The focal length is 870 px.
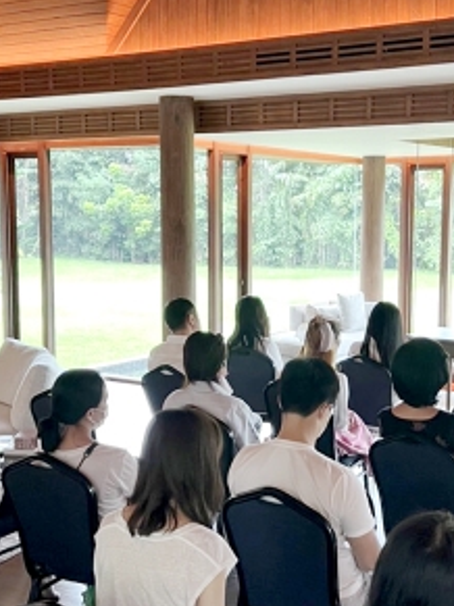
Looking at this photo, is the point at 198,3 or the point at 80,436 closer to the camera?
the point at 80,436

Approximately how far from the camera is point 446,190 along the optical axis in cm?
1049

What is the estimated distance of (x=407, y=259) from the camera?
432 inches

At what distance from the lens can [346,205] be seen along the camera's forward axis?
11130mm

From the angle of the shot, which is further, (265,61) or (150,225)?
(150,225)

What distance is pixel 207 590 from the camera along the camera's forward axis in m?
1.92

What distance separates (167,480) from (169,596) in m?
0.25

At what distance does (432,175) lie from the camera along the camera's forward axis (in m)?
10.8

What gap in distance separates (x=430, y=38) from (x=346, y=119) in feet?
4.79

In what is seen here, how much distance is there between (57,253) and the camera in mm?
10118

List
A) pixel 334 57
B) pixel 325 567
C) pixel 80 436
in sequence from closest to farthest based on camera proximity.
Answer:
pixel 325 567 < pixel 80 436 < pixel 334 57

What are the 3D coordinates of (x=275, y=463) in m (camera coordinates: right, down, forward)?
(0.15, 0.50, 2.69)

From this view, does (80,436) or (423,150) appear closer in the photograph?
(80,436)

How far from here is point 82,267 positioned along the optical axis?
9.95m

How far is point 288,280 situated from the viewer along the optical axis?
1042 centimetres

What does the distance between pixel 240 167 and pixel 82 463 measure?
707cm

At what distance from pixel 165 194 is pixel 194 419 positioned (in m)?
5.59

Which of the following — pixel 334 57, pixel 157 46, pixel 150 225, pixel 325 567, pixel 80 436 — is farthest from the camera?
pixel 150 225

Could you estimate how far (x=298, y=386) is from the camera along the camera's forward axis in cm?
273

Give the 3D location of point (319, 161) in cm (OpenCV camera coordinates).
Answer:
(117, -177, 1088)

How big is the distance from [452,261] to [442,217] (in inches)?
22.9

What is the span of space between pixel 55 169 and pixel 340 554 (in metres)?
8.07

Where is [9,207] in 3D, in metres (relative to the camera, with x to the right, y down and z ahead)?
(-2.54, -1.12, 10.43)
